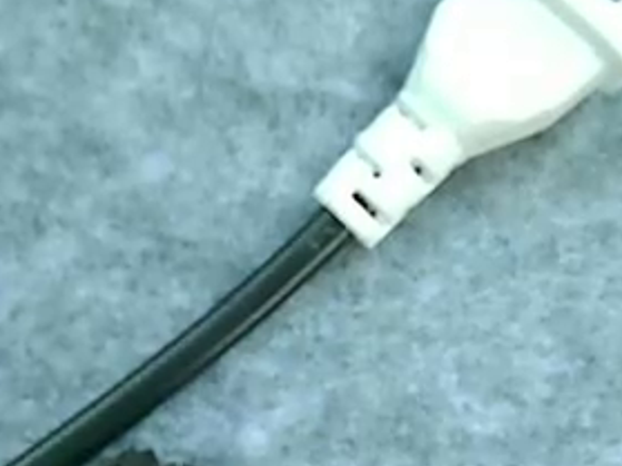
[INFO] the flat white two-prong plug near (x=522, y=25) z distance from camera: 4.6 inches
[INFO] viewer distance to the point at (x=295, y=360): 4.8 inches
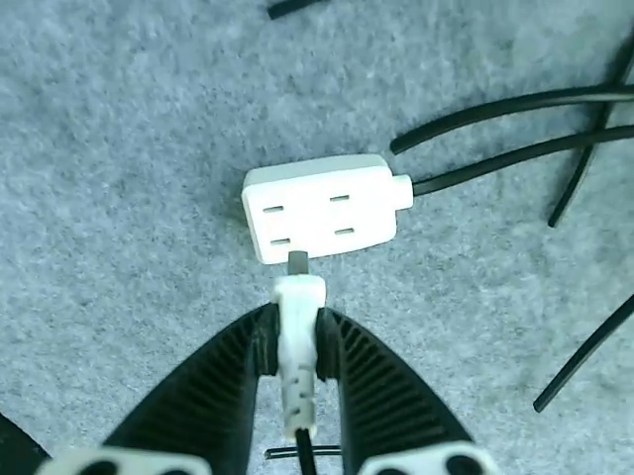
[INFO] the point at (x=439, y=166) z distance from camera: 6.3 inches
[INFO] viewer distance to the white two-prong plug near (x=298, y=298): 4.9 inches
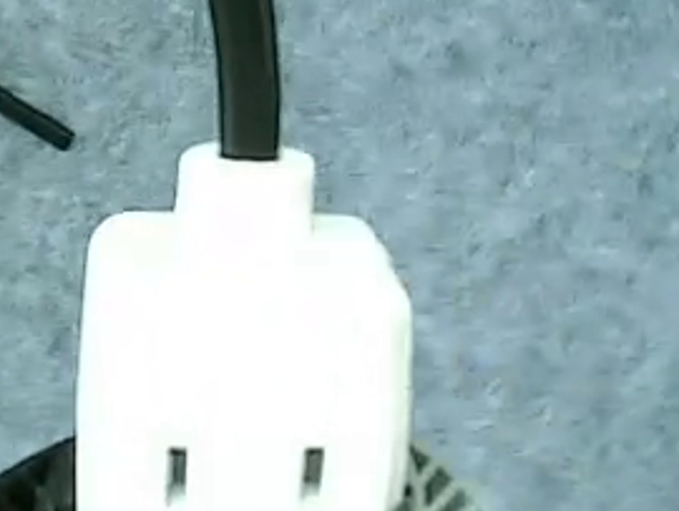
[INFO] the point at (x=453, y=41) z distance from camera: 8.1 inches
[INFO] viewer distance to the point at (x=557, y=263): 8.7 inches
